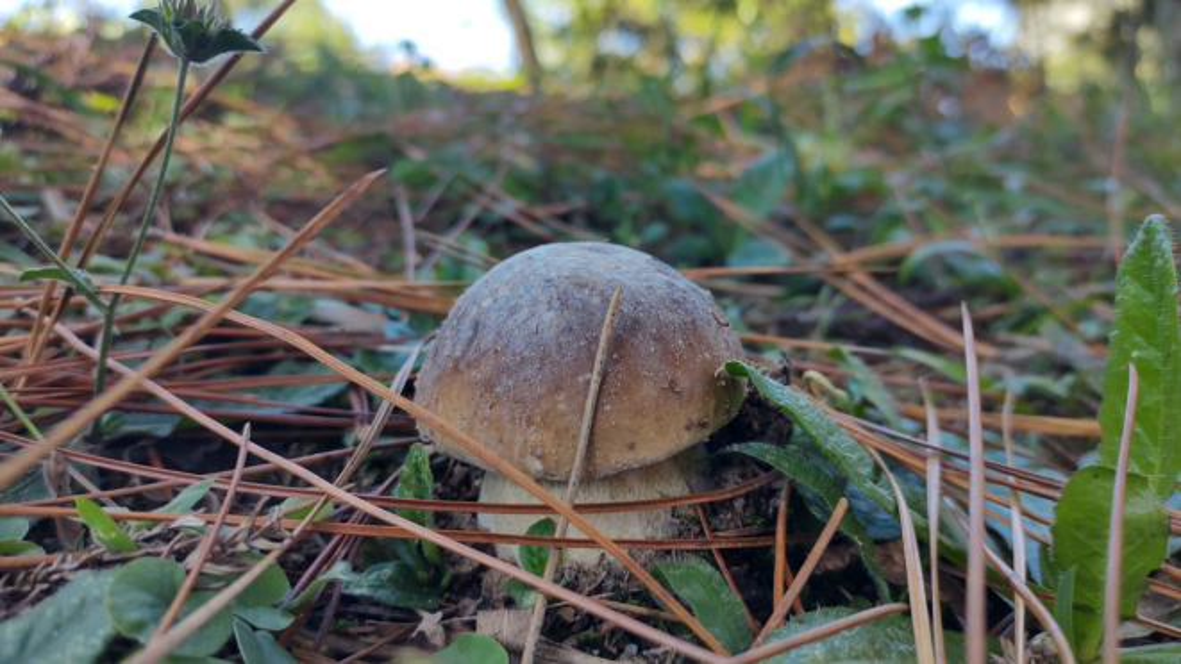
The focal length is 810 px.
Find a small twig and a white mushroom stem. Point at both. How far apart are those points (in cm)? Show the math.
Small twig: at (204, 545), depth ≈ 13.4 cm
White mushroom stem: at (599, 493), depth ≈ 17.4 cm
Difference in the image plane ≈ 6.5 cm
Depth difference = 17.4 - 13.4 = 4.0 cm
Distance = √(difference in the image plane² + depth difference²) = √(6.5² + 4.0²) = 7.6 cm
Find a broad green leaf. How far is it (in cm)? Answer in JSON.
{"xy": [822, 436], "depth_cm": 15.2}
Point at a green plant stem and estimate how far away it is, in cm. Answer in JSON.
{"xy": [138, 236], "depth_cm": 16.2}
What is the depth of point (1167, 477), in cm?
14.9
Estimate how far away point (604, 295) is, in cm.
16.6
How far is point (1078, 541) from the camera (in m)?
0.14
